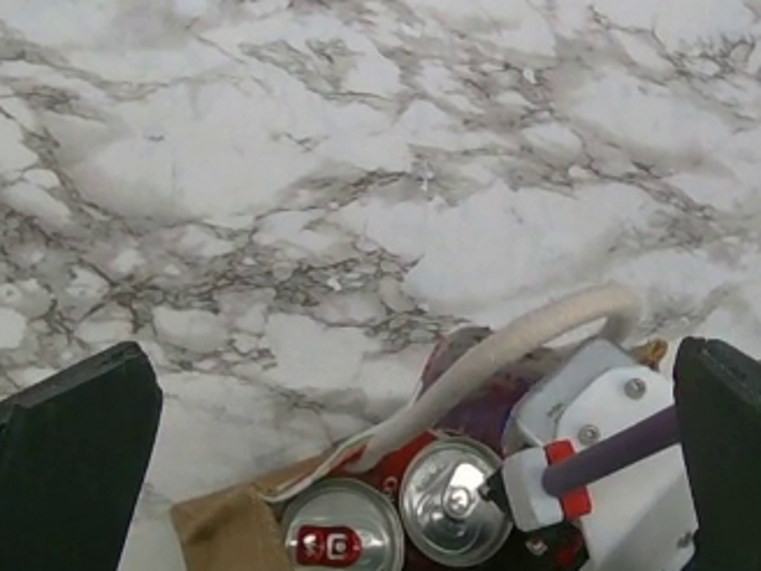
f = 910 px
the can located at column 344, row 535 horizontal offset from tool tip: left 4 centimeters
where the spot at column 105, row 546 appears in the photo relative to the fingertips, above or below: below
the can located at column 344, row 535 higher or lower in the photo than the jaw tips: lower
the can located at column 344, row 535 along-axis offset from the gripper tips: 6 centimeters
